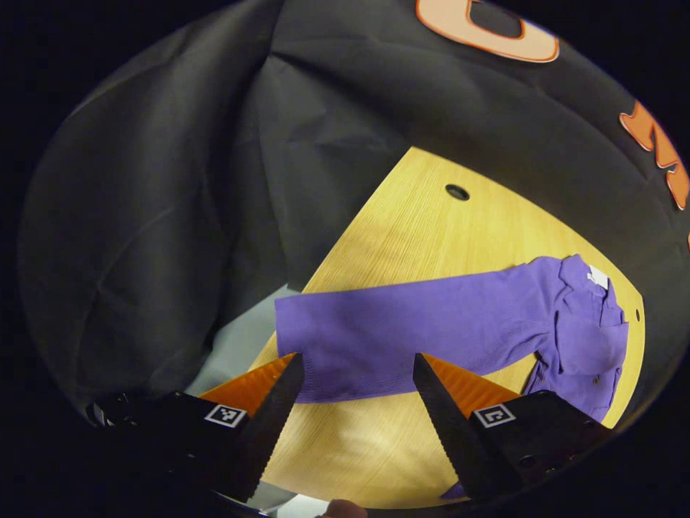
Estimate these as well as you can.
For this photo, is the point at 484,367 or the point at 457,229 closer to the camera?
The point at 484,367
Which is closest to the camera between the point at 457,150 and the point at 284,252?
The point at 457,150
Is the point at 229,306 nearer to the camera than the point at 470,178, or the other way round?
The point at 470,178
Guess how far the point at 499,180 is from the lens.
About 489 millimeters
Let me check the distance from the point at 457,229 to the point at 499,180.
About 292 millimeters
